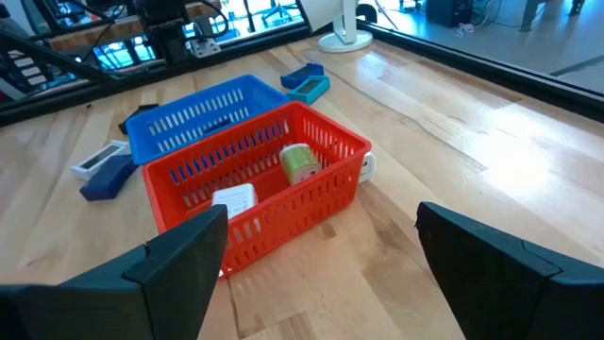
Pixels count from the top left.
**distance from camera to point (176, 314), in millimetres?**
71

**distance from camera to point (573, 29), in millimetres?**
2498

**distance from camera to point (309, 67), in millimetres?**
493

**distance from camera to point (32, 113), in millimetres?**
586

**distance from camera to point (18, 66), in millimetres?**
1447

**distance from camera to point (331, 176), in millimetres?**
225

